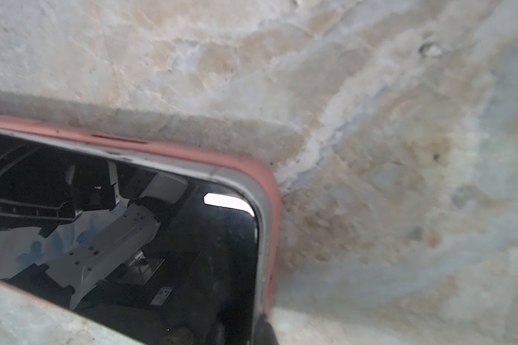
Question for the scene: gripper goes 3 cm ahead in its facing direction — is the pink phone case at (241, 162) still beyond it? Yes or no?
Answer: No
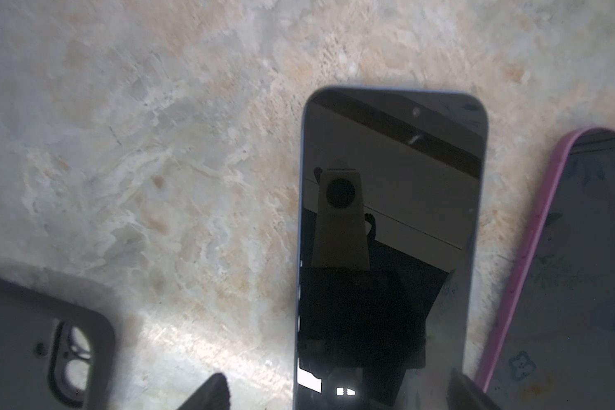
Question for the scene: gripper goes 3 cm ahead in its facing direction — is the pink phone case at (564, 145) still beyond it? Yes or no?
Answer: Yes
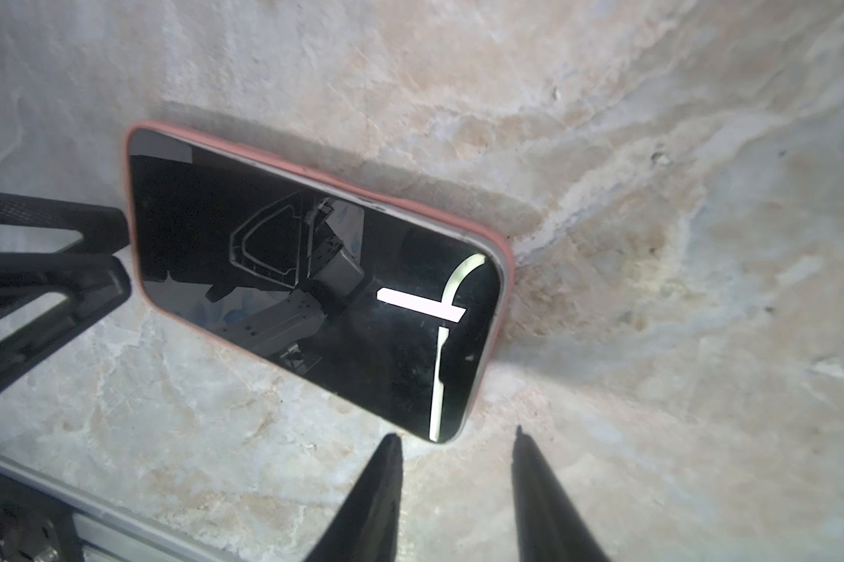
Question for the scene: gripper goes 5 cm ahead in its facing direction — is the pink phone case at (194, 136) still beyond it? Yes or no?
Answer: Yes
